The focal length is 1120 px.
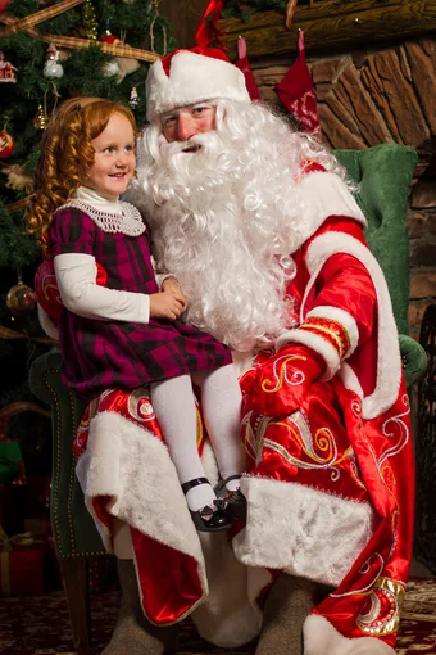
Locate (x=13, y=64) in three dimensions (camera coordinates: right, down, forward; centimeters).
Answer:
(-65, -84, 356)

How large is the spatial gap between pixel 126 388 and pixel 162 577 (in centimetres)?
42

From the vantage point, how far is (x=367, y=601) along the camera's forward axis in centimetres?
246

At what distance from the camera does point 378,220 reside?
3123 millimetres

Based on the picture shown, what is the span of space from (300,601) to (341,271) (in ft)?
2.38

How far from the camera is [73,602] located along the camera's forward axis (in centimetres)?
273

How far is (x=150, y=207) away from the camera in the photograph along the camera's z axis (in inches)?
106

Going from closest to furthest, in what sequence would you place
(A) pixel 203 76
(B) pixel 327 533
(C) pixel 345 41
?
(B) pixel 327 533 → (A) pixel 203 76 → (C) pixel 345 41

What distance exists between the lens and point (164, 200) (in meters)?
2.67

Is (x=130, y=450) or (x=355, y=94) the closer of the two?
(x=130, y=450)

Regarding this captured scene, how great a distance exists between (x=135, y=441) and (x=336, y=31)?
201cm

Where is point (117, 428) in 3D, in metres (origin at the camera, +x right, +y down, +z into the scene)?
(-0.22, 0.22, 2.42)

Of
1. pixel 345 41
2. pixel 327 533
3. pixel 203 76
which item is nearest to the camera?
pixel 327 533

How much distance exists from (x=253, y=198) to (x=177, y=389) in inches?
20.1

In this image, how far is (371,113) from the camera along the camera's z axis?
3893 mm

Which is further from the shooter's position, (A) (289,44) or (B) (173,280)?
(A) (289,44)

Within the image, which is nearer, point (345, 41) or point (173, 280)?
point (173, 280)

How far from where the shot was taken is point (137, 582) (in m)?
2.46

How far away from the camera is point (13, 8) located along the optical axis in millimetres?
3516

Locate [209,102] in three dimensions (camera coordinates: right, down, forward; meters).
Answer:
(-0.02, -0.55, 2.73)

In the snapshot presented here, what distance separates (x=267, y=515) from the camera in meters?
2.28

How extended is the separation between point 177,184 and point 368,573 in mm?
985

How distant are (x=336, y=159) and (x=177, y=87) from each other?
500mm
